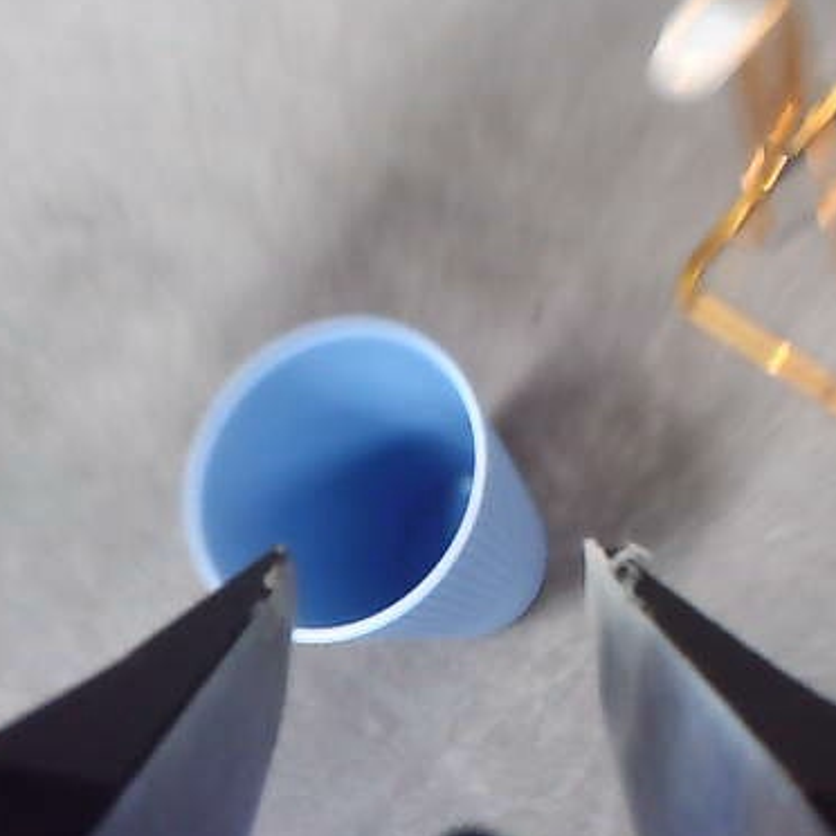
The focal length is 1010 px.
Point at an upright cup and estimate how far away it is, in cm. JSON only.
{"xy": [356, 479], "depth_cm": 32.1}
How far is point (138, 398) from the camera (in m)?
0.41
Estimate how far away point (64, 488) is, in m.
0.41
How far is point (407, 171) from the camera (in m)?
0.41
